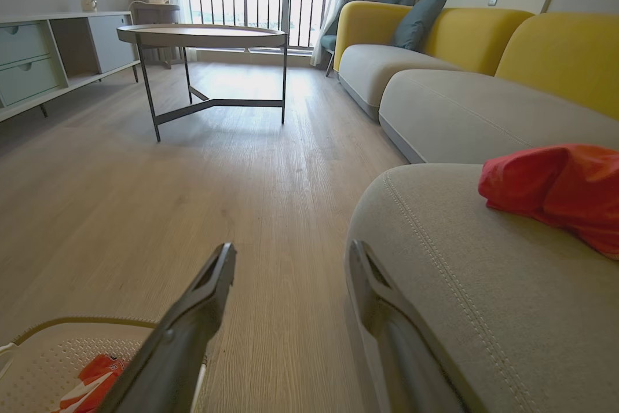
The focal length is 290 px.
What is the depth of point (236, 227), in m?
0.887
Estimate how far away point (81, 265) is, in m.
0.739
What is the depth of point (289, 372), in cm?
53.7
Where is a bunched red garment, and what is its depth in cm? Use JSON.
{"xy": [585, 198], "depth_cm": 27.7}
